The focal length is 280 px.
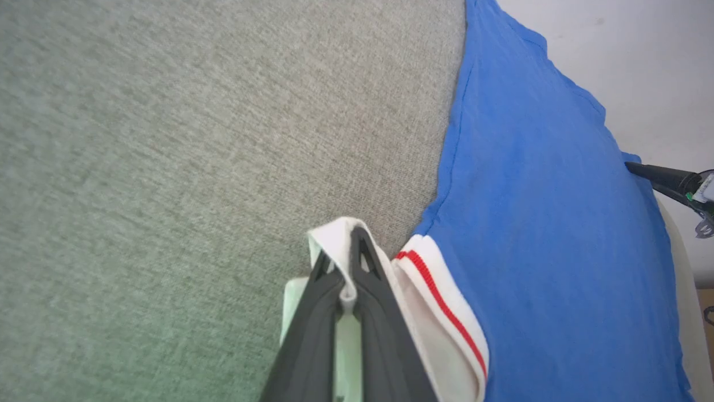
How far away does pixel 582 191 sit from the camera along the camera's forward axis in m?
0.21

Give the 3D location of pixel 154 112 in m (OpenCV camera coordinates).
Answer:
(-0.068, -0.030, 0.093)

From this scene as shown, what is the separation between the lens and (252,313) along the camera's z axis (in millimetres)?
97

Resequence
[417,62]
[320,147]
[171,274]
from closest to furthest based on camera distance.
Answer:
[171,274] < [320,147] < [417,62]

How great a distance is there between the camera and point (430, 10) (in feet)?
0.62

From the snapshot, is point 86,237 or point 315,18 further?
point 315,18

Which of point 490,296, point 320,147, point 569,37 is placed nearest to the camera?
point 320,147

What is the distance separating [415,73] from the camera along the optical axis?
157 millimetres

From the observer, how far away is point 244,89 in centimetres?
10.8

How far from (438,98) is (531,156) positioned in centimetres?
7.8

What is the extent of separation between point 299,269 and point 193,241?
36 mm

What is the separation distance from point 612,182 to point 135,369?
1.115 feet

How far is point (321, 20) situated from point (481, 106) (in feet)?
0.35

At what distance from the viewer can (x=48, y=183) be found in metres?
0.08

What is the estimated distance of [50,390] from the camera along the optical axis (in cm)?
7.2

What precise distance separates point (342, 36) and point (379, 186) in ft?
0.26

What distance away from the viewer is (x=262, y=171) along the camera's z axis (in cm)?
10.5

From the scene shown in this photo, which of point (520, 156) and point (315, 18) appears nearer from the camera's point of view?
point (315, 18)

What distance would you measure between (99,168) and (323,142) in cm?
7.5

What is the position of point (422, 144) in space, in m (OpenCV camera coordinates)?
(0.033, -0.029, 0.145)

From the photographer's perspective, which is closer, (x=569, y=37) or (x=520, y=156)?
(x=520, y=156)

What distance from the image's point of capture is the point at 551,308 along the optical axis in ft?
0.54

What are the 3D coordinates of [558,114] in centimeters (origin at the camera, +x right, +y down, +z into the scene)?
(16.2, -6.9, 22.2)
